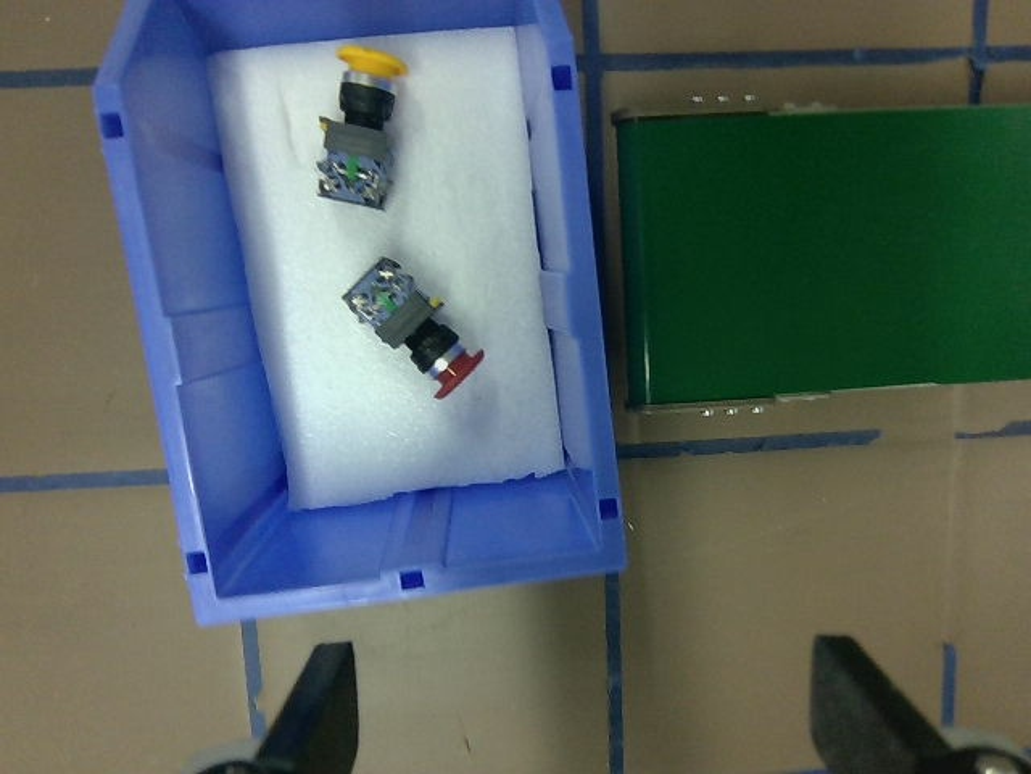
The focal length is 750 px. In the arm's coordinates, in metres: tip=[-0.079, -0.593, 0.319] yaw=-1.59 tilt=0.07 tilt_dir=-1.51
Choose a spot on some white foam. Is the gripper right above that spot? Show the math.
White foam: at (366, 434)
Spot straight below the gripper: (509, 434)
Offset right in the picture ≈ -0.084 m
Offset up in the picture ≈ 0.002 m
Picture right, in the arm's axes = (cos(yaw), sin(yaw)) = (cos(-1.59), sin(-1.59)) = (-0.019, -1.000)
Picture up, in the arm's axes = (-sin(yaw), cos(yaw)) = (1.000, -0.019)
Move = offset right * picture right + offset up * picture up = -0.084 * (-0.019, -1.000) + 0.002 * (1.000, -0.019) = (0.004, 0.084) m
Goal = tip + move = (-0.079, -0.593) + (0.004, 0.084) = (-0.075, -0.509) m
Distance to move = sqrt(0.004^2 + 0.084^2) = 0.084 m
Lined up (within 0.02 m)? 0.084 >= 0.02, so no
